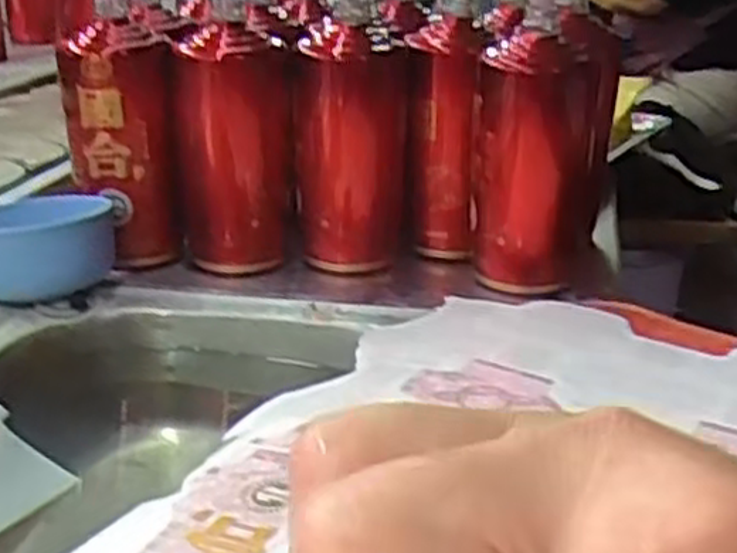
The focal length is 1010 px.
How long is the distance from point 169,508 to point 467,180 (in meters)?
0.375

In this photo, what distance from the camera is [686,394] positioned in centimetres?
56.5

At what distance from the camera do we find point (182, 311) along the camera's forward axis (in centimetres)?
68.0

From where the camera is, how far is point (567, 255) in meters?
0.788

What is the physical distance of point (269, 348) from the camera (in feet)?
2.255

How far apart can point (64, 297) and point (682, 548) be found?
0.590 m

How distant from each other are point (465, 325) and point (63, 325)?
0.857 feet

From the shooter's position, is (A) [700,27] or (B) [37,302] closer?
(B) [37,302]

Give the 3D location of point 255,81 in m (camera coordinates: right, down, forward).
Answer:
(-0.076, -0.131, 0.680)

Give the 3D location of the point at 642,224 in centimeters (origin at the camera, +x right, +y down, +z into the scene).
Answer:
(51.8, -9.8, 190.8)

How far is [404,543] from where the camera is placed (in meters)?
0.136

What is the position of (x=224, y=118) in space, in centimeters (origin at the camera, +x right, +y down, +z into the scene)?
(-10.1, -11.0, 70.6)

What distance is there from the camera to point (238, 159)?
0.728 metres

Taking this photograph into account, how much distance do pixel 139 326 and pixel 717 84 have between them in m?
1.885

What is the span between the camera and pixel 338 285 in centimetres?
74.2

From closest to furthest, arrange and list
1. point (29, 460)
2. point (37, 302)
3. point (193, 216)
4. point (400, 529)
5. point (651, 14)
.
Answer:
1. point (400, 529)
2. point (29, 460)
3. point (37, 302)
4. point (193, 216)
5. point (651, 14)

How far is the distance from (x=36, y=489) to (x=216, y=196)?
0.924 feet

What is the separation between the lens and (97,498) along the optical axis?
23.81 inches

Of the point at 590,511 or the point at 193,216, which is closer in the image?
the point at 590,511

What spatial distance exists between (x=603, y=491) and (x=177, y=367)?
57.5 centimetres

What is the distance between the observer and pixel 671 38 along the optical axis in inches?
85.93

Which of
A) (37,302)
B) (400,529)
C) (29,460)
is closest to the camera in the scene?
(400,529)

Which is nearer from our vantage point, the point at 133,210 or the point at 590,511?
the point at 590,511
